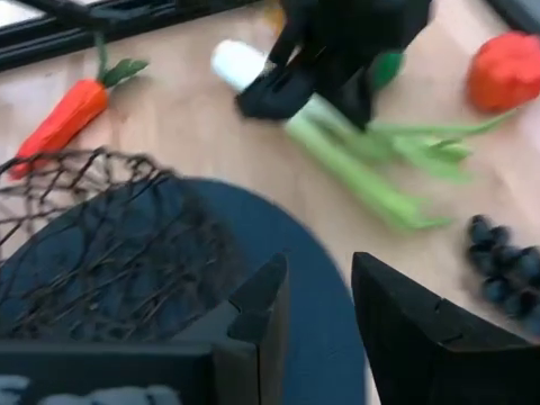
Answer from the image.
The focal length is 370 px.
how far left or right do the fingers have to go to be in line with the pepper seen at (x=81, y=106)
24.3 centimeters left
How far up or down in the gripper frame must the TCP shift to be aligned with the pepper seen at (x=81, y=106)?
1.5 centimeters up
